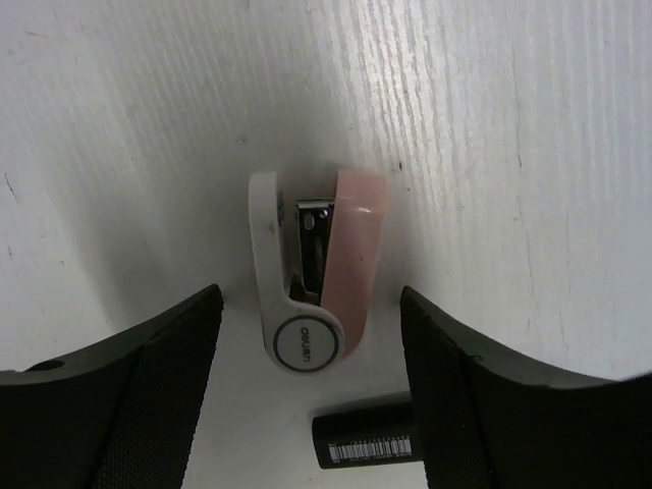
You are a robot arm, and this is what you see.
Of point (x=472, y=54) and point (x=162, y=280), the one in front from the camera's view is point (x=472, y=54).
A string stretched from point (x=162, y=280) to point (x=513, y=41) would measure 5.7 in.
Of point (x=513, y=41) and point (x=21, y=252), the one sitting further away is point (x=21, y=252).
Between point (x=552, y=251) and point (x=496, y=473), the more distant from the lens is point (x=552, y=251).
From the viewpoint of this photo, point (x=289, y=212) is 5.4 in away.
